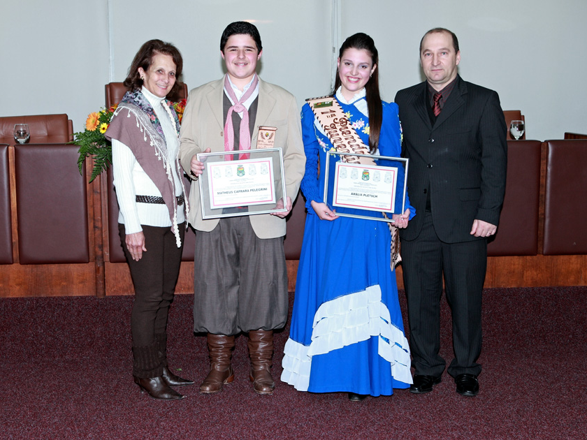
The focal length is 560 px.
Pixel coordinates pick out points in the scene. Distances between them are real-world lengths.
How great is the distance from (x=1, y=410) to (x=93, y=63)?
4083mm

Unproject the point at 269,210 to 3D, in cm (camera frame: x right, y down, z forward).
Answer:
(-10, -4, 229)

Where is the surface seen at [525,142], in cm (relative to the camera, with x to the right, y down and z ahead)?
(130, -44, 311)

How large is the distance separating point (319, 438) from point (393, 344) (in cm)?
52

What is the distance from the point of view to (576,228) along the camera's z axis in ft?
10.4

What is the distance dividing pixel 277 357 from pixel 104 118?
146 cm

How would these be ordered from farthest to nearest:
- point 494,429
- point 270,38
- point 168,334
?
point 270,38
point 168,334
point 494,429

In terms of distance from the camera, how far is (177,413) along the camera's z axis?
230cm

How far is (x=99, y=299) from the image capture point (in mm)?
3022

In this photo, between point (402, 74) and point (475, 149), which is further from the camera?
point (402, 74)

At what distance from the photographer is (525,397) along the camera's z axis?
96.3 inches

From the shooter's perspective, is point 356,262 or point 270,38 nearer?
point 356,262

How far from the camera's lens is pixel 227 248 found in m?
2.40

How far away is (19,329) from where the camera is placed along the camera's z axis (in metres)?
2.98

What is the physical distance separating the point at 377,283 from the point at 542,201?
1.37 meters

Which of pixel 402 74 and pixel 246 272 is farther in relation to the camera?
pixel 402 74

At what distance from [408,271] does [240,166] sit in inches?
35.6

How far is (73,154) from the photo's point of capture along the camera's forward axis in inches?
117

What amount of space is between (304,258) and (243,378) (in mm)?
672

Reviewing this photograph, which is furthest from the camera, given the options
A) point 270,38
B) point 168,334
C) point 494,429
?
point 270,38

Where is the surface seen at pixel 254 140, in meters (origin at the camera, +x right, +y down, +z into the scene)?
(-0.17, -0.34, 2.34)

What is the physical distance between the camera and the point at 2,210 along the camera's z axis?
2.99 meters

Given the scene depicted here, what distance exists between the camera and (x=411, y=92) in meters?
2.49
